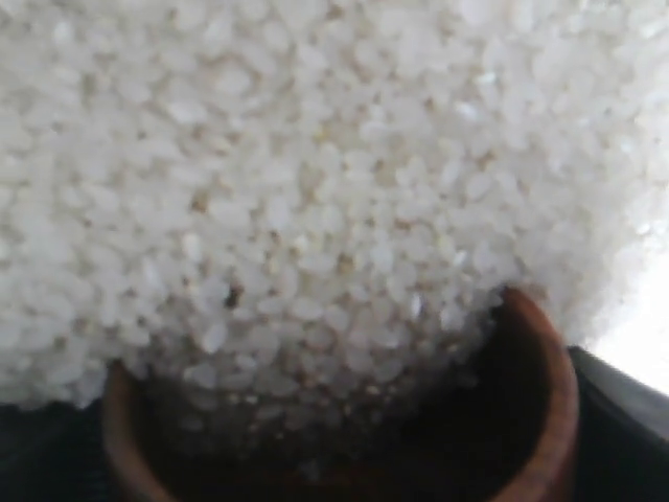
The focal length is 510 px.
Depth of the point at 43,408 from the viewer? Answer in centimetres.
7.6
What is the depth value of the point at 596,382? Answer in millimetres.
82
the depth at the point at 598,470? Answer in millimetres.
80
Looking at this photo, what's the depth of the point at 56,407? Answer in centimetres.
7.6
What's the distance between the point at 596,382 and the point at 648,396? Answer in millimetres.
7
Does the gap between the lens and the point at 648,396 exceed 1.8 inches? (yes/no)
Yes
